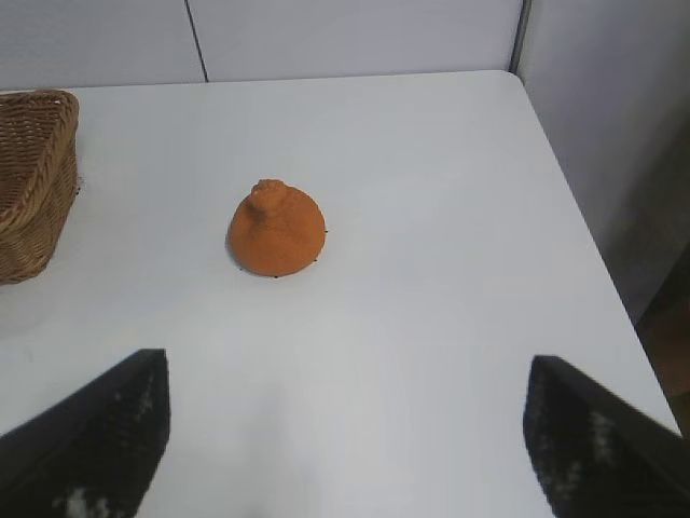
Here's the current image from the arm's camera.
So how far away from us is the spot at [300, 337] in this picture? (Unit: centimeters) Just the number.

42.6

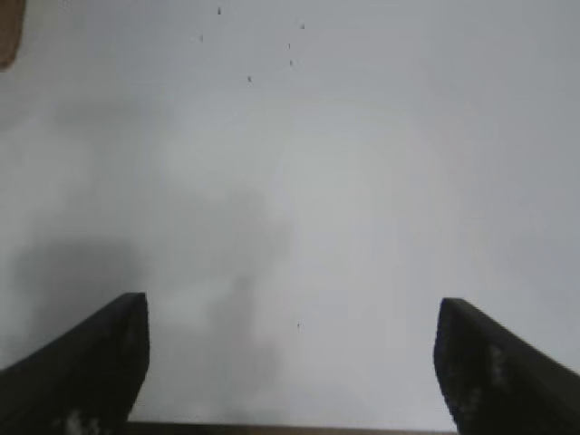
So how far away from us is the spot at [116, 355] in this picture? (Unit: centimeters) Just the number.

10.0

